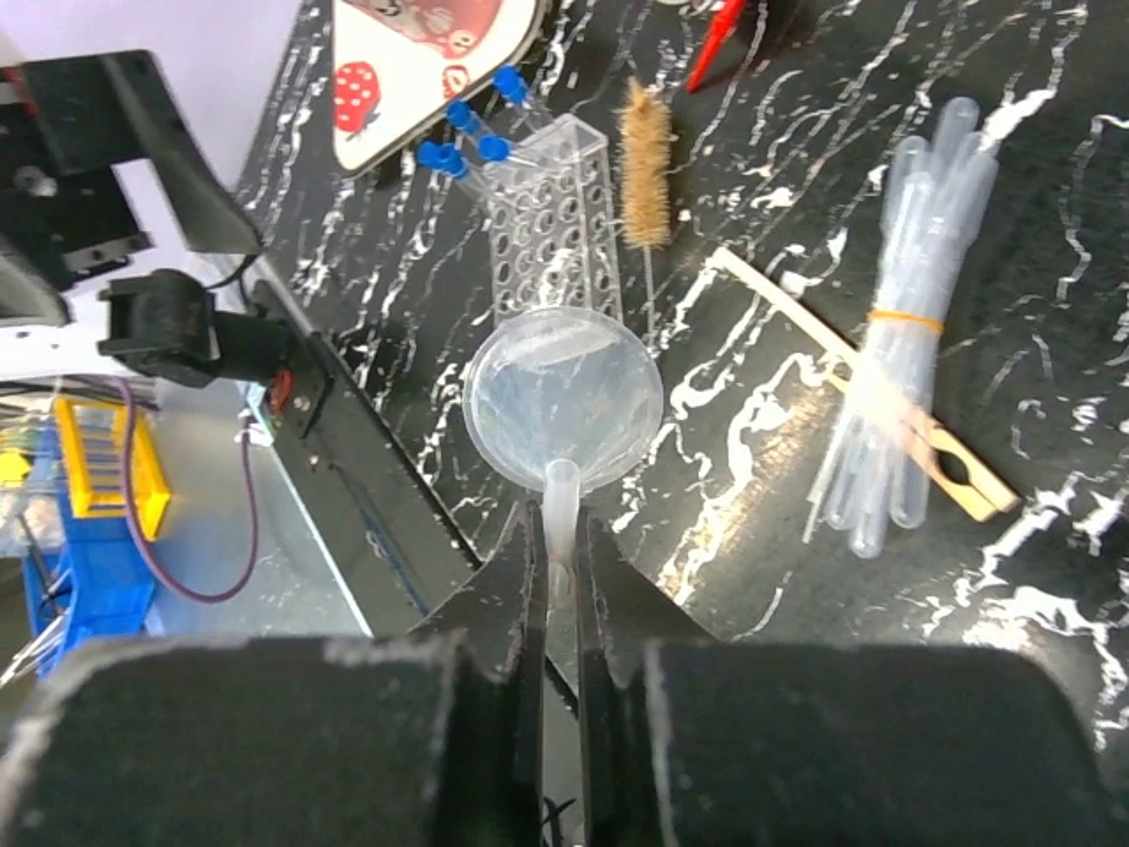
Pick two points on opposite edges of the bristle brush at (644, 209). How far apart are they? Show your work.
True span ≈ 2.5 cm
Edge pixels: (623, 209), (667, 209)
Span in the image = 667 - 623 = 44 px
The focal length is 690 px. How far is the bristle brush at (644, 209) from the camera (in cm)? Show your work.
Distance = focal length × true span / span in the image = 690 × 2.5 / 44 = 39.2 cm
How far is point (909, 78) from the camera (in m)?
0.306
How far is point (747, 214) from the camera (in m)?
0.355
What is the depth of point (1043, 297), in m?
0.265
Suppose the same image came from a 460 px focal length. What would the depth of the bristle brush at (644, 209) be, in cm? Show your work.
Distance = focal length × true span / span in the image = 460 × 2.5 / 44 = 26.1 cm
